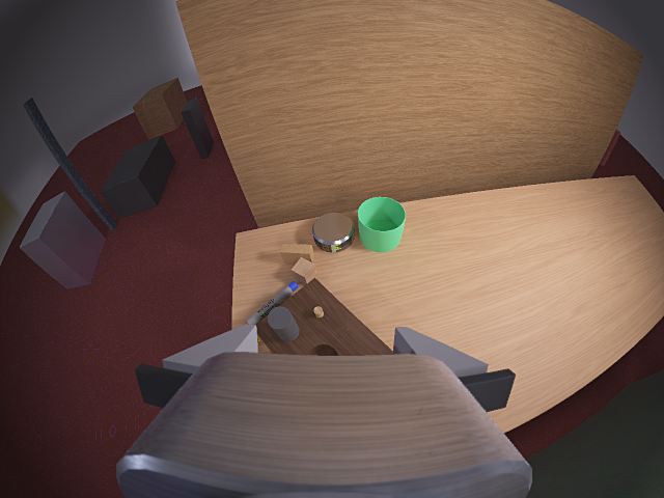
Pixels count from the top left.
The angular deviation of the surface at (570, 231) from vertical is 90°.
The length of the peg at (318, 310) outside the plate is 1.4 cm.
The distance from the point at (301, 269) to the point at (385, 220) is 21.7 cm.
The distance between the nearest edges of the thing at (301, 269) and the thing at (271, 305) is 1.0 cm.
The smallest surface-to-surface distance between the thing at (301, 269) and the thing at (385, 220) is 10.9 cm.
